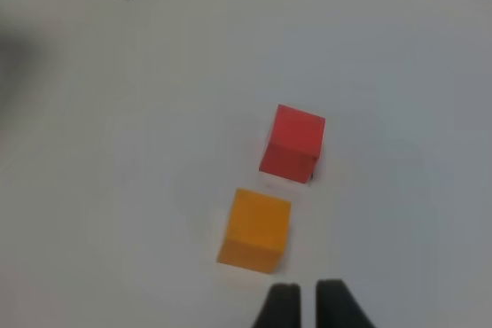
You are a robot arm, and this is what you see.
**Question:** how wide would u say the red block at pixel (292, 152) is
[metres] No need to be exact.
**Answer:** 0.04 m, roughly.

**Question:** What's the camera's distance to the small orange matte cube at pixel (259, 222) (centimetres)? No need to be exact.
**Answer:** It's about 36 cm away.

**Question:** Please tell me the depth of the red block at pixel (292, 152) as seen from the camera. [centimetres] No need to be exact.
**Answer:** Close to 40 cm.

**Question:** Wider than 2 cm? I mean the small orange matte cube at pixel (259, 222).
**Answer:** yes

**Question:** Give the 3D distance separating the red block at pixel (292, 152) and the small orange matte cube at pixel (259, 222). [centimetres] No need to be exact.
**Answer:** My estimate is 7 cm.

